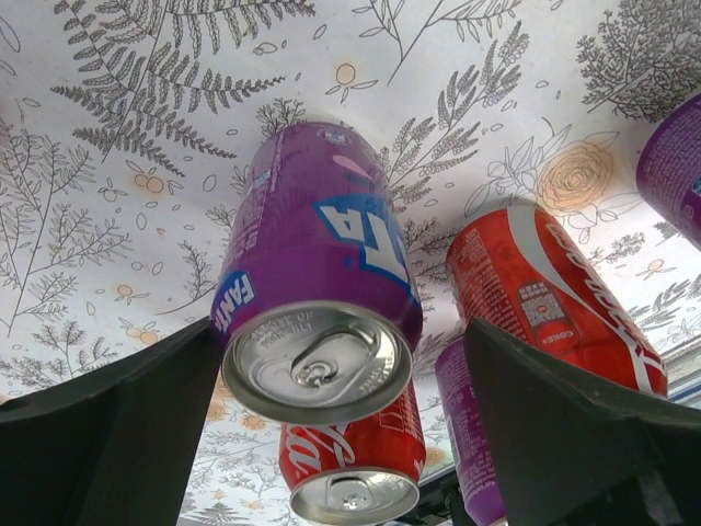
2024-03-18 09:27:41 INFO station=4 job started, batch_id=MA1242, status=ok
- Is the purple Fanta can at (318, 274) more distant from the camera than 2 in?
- yep
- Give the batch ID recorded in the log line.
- MA1242
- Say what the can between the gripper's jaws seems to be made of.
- It seems to be made of thin metal, probably aluminum.
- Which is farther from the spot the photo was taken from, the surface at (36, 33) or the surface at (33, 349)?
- the surface at (33, 349)
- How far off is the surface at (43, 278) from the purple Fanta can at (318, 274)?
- 8.4 in
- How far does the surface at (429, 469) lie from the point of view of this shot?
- 16.3 in
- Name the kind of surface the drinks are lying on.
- A white surface printed with leaves and flowers
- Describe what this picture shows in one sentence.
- A gripper's dark jaws are around a purple Fanta can, with red Coca-Cola cans and other purple cans lying on a surface with a plant pattern.
